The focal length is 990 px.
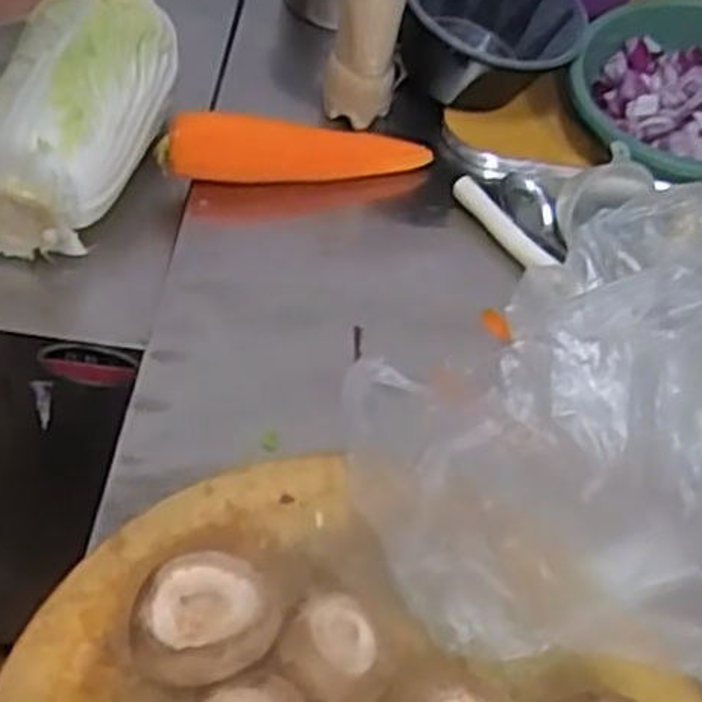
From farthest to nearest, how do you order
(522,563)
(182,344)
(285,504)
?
(182,344)
(285,504)
(522,563)

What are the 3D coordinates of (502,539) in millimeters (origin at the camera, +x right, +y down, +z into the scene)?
(74, 91, 489)

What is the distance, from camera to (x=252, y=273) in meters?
0.764

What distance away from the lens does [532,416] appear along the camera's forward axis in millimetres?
523

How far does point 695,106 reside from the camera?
810 millimetres

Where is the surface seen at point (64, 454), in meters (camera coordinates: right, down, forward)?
(-0.252, 0.090, 0.870)

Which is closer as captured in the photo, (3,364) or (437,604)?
(437,604)

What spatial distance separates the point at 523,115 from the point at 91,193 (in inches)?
15.07

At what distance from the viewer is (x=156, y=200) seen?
0.821 meters

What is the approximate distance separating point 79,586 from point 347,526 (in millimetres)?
146

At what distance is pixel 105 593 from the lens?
1.676 ft

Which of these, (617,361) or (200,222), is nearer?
(617,361)

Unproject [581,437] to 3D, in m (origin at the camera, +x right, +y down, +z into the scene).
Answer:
(0.116, 0.043, 0.506)

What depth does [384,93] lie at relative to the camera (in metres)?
0.831

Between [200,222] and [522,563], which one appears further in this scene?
[200,222]

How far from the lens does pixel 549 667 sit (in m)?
0.526

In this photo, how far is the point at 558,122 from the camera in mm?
861

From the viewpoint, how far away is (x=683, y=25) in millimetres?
861

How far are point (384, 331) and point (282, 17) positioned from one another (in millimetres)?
419

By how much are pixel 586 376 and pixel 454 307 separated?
240 millimetres

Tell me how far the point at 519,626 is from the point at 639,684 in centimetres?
8.2

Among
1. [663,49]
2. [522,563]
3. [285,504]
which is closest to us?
[522,563]

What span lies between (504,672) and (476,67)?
51.4 centimetres
